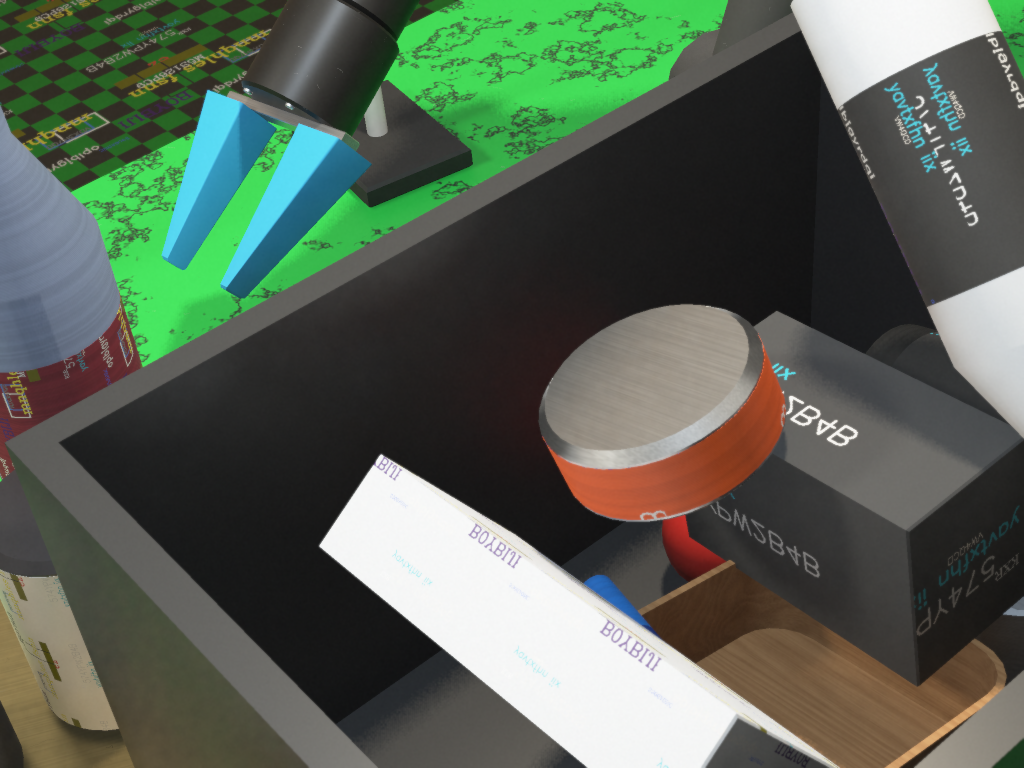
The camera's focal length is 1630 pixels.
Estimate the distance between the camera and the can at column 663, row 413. 22.0 inches.
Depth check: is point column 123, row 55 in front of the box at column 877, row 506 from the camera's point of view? No.
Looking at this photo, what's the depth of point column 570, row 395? 23.1 inches.
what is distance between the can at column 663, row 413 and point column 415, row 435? 5.3 inches.
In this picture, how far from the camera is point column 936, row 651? 23.2 inches.
